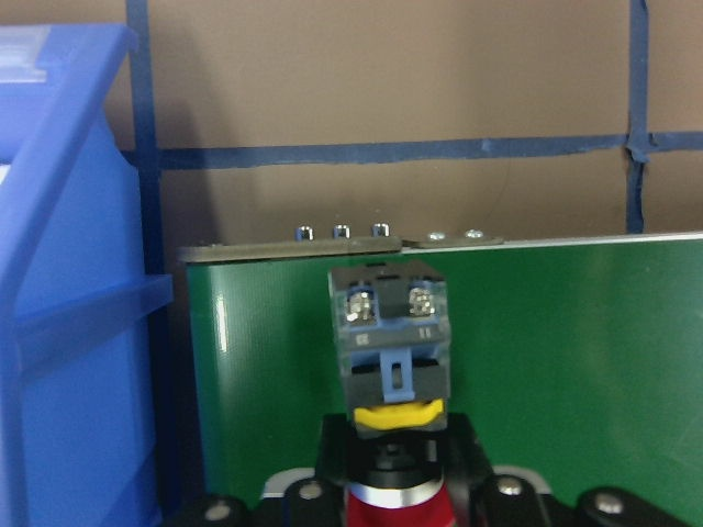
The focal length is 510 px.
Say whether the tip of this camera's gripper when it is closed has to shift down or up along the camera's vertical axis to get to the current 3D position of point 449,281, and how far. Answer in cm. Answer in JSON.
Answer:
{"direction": "up", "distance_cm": 5.1}

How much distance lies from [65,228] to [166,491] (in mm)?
158

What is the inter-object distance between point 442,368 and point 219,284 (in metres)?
0.087

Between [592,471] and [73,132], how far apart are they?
0.714ft

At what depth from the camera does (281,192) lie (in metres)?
0.253

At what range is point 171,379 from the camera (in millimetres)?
253

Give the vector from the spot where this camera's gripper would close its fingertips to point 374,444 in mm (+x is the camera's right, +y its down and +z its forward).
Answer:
(-7, -8, -18)

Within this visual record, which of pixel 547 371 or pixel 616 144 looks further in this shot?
pixel 616 144

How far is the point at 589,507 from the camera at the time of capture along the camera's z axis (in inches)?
4.14

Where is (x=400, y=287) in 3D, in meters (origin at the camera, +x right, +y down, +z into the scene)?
(0.013, 0.006, 0.144)

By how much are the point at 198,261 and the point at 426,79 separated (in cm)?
14.7

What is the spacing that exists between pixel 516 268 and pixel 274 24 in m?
0.164

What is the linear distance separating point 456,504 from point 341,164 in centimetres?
16.7

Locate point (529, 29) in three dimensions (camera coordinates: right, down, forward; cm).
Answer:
(8.8, -11.8, 25.4)

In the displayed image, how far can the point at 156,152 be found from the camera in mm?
247

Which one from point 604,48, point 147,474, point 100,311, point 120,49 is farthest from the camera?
point 604,48

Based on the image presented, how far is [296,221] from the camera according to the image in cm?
25.4

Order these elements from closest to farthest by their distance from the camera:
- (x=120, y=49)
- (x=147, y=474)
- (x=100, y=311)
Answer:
1. (x=100, y=311)
2. (x=120, y=49)
3. (x=147, y=474)

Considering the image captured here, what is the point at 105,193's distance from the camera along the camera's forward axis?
19.6 centimetres

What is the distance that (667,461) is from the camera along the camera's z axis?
0.197 meters

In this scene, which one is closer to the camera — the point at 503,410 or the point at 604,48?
the point at 503,410

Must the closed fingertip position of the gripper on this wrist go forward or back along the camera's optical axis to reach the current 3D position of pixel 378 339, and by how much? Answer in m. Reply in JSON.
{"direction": "back", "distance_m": 0.021}

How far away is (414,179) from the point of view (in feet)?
0.841

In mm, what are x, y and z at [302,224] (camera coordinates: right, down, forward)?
(-26, -20, 254)

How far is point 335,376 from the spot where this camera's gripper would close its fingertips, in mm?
38

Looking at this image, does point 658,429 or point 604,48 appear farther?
point 604,48

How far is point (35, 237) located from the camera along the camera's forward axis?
0.427ft
